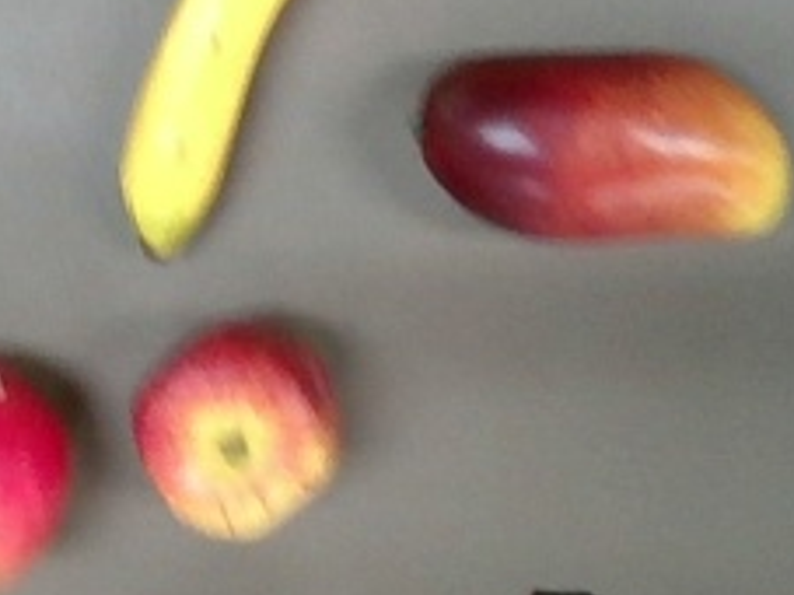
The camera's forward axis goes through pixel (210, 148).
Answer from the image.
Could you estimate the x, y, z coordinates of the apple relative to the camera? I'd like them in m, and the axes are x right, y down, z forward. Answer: [0.010, 0.093, 0.443]
